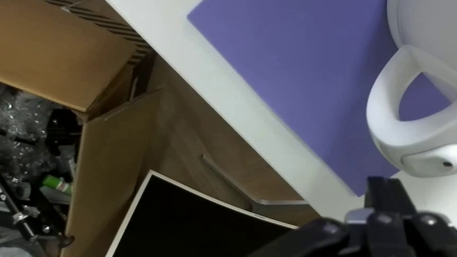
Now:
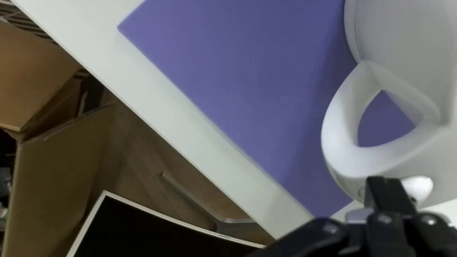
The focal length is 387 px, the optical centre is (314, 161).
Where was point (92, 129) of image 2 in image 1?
[143, 111]
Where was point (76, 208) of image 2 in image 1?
[128, 184]
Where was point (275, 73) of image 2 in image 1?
[322, 58]
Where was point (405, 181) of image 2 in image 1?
[442, 149]
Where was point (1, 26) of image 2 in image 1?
[65, 16]
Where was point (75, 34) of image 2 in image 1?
[150, 23]
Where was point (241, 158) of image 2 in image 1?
[288, 136]
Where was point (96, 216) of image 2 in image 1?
[144, 193]
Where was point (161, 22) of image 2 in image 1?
[223, 12]
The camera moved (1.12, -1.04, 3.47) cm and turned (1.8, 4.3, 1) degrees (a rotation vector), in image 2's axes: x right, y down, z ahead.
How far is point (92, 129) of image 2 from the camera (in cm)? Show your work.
Match in image 1: (143, 111)
Lens distortion: small
Without the rotation = (143, 111) rotated by (-1.8, -4.3, -1) degrees = (107, 125)
Shift in x = 107 - 92 = 15 px
Pixels from centre = 107 - 314 = -207 px
Depth = (focal length * move right - pixels from centre * move ahead) / shift = (387 * 1.12 - (-207) * 3.47) / 15 = (433.44 - (-718.29)) / 15 = 1151.73 / 15 = 76.8 cm
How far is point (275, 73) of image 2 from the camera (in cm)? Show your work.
Match in image 1: (322, 58)
Lens distortion: small
Without the rotation = (322, 58) rotated by (-1.8, -4.3, -1) degrees = (291, 71)
Shift in x = 291 - 275 = 16 px
Pixels from centre = 291 - 314 = -23 px
Depth = (focal length * move right - pixels from centre * move ahead) / shift = (387 * 1.12 - (-23) * 3.47) / 16 = (433.44 - (-79.81)) / 16 = 513.25 / 16 = 32.1 cm
